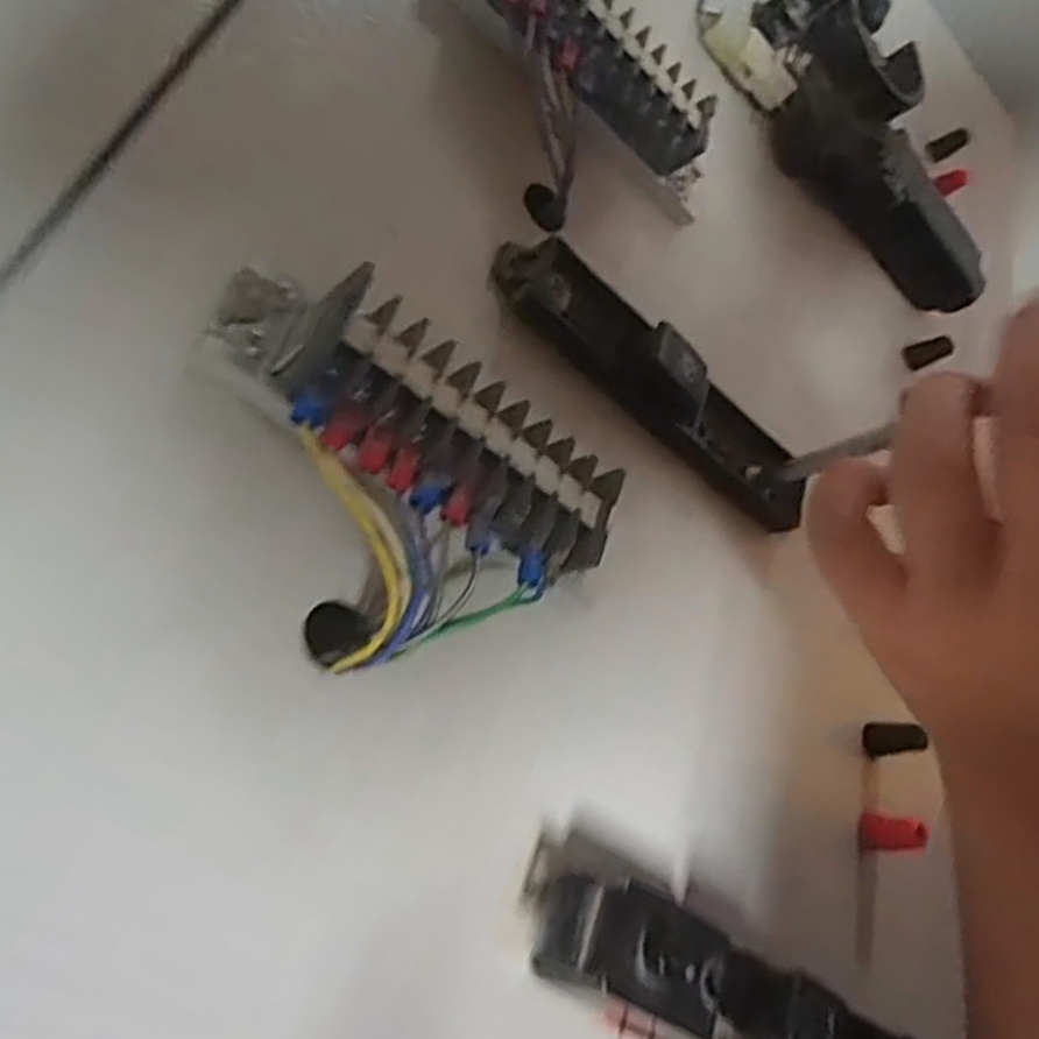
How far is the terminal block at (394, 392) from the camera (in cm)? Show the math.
Opposite edges: (238, 270), (596, 566)
Physical size ≈ 10.9 cm
Apparent size = √((596 - 238)² + (566 - 270)²) = 465 px
Focal length ≈ 870 px
Depth = focal length · physical size / apparent size = 870 · 10.9 / 465 = 20.4 cm
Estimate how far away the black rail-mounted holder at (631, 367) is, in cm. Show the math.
Opposite edges: (501, 243), (802, 502)
Physical size ≈ 13.0 cm
Apparent size = √((802 - 501)² + (502 - 243)²) = 397 px
Depth = focal length · physical size / apparent size = 870 · 13.0 / 397 = 28.5 cm
